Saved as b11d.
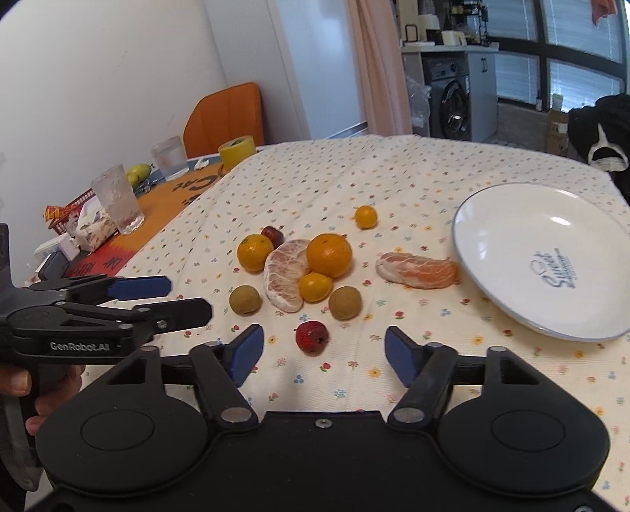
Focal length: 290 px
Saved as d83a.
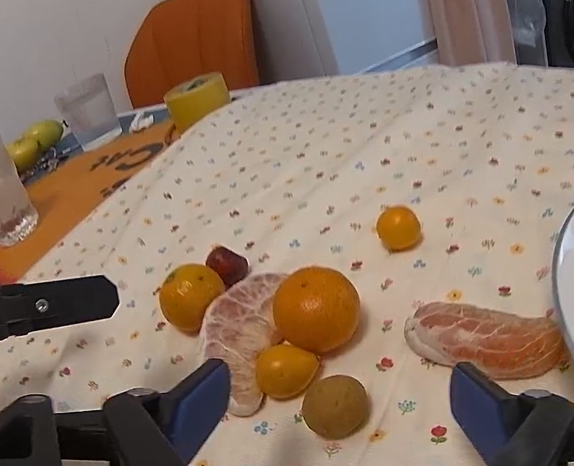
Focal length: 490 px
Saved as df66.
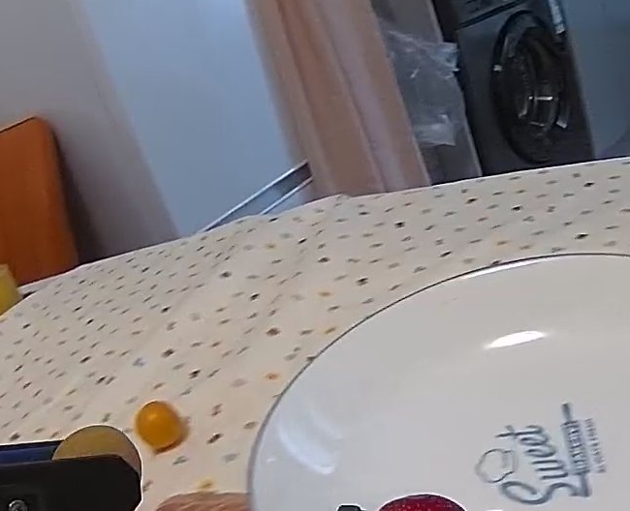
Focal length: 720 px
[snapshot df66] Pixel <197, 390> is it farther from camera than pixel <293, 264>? no
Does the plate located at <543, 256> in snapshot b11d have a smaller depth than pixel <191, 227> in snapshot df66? yes
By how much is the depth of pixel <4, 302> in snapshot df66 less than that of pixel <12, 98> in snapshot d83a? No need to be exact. 18 in
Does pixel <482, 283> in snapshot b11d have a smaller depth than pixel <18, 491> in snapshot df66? no
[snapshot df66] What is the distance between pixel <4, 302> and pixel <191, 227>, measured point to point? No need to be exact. 22 in
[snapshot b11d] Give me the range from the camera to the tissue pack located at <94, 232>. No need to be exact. 18 in
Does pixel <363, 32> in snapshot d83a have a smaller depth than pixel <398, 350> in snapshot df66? no
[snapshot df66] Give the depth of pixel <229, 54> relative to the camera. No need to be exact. 50 in
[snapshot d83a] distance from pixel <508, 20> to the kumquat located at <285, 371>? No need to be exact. 51 in
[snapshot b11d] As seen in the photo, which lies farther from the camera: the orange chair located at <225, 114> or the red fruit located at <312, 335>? the orange chair
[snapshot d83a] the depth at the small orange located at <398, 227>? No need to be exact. 11 in
